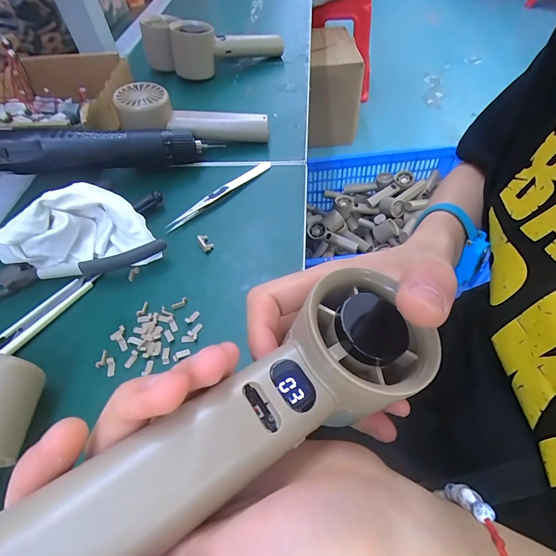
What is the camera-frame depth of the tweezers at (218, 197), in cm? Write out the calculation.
Edges: (165, 229), (270, 162)
True span across the line of sight: about 12.2 cm
Span in pixels = sqrt((270 - 165)^2 + (229 - 162)^2) = 125 px
Focal length: about 330 px
Distance from the camera = focal length * true span / span in pixels = 330 * 12.2 / 125 = 32.2 cm
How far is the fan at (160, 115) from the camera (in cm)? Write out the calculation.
Edges: (112, 102), (268, 125)
True span across the line of sight: about 17.5 cm
Span in pixels = sqrt((268 - 112)^2 + (125 - 102)^2) = 158 px
Distance from the camera = focal length * true span / span in pixels = 330 * 17.5 / 158 = 36.6 cm
